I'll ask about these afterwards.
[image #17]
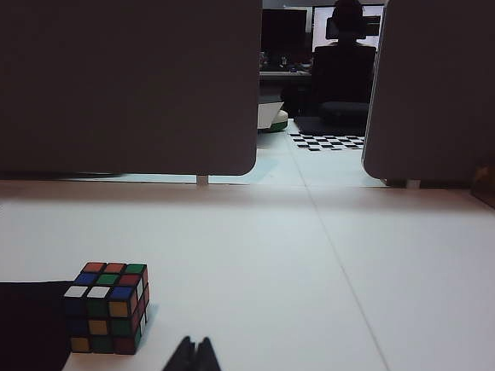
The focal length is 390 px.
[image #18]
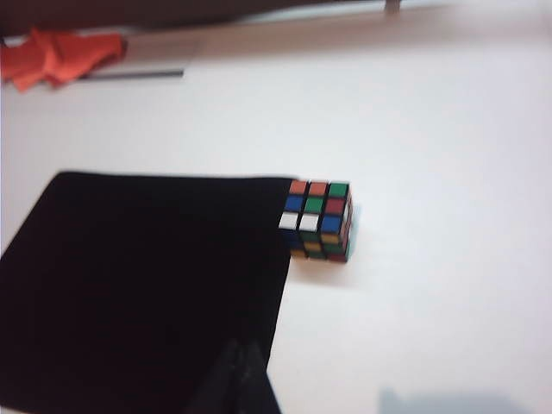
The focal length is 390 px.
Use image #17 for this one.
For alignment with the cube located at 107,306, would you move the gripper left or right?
left

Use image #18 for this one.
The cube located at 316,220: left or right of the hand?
right

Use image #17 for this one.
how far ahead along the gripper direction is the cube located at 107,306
around 6.5 in

